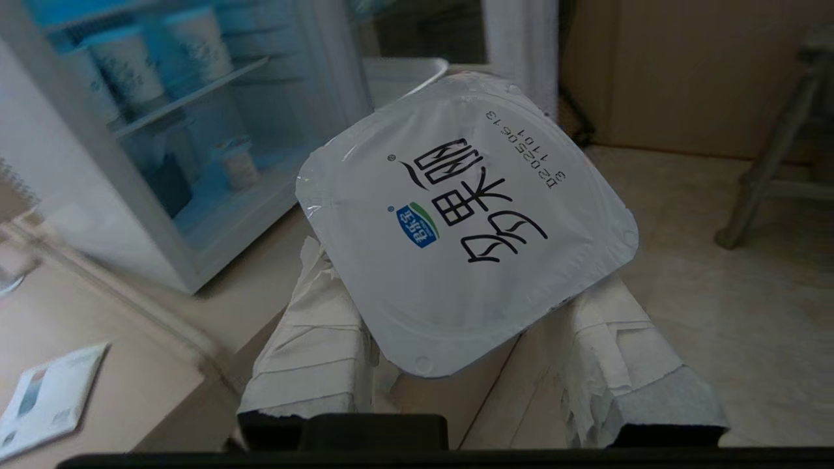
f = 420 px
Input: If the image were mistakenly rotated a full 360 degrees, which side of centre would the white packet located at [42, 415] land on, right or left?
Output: Left.
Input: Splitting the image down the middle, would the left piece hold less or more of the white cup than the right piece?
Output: More.
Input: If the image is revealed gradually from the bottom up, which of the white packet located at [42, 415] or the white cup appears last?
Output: The white cup.
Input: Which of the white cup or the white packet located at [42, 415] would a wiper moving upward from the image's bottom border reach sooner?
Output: The white packet.
